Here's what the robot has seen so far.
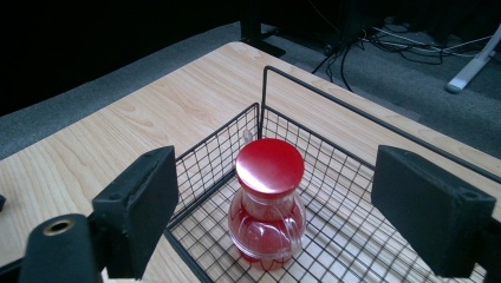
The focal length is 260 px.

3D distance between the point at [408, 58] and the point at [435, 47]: 22 cm
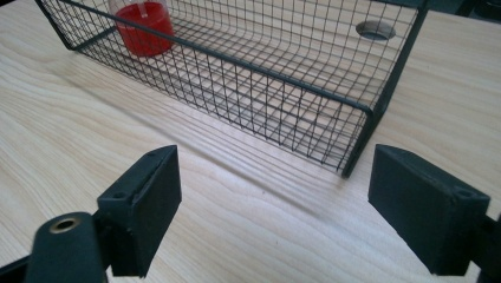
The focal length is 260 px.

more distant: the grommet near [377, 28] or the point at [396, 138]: The grommet near [377, 28]
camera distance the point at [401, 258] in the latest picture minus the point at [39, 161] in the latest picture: -6 cm
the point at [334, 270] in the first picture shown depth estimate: 23 cm
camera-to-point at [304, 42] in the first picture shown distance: 170 cm
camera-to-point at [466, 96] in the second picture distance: 26 cm
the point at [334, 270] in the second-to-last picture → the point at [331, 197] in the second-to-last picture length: 7 cm
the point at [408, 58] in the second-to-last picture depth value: 156 cm
